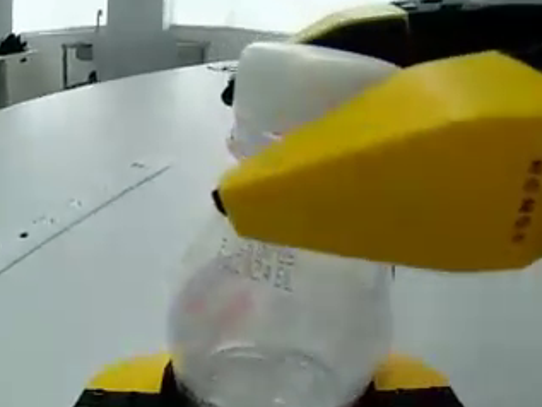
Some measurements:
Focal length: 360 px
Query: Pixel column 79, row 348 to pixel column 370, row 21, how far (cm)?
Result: 23.4cm
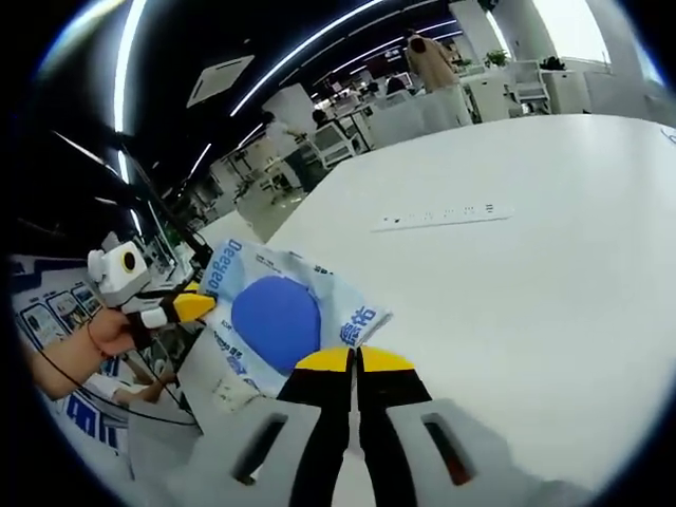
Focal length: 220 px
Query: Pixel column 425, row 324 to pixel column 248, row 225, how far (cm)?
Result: 210.5cm
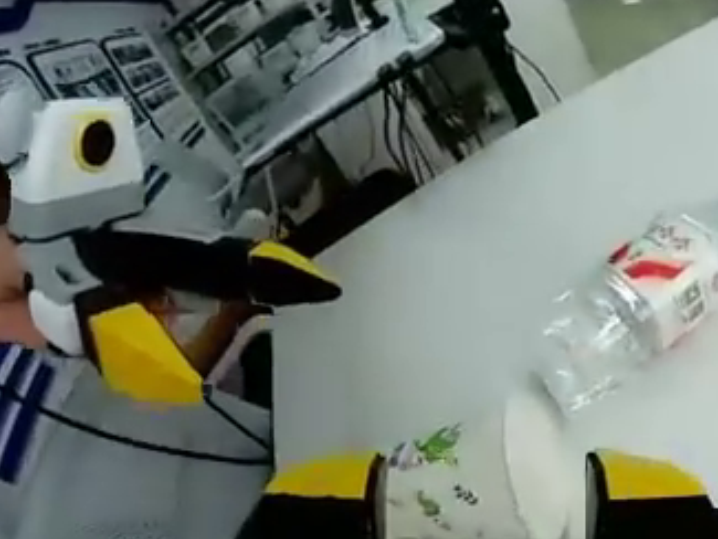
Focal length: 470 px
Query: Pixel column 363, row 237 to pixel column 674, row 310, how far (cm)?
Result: 36.7cm
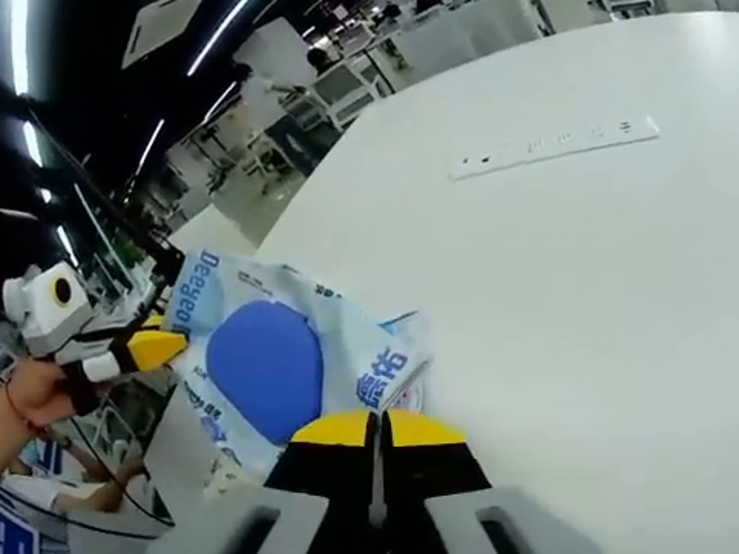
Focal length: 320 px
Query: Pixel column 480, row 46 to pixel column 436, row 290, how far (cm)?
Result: 90.6cm
